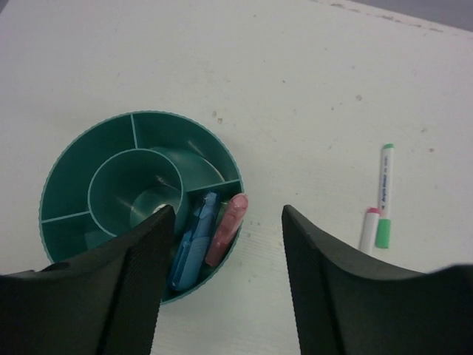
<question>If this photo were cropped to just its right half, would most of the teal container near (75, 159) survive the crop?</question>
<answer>No.</answer>
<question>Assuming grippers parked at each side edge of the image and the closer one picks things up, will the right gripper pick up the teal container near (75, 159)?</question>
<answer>No.</answer>
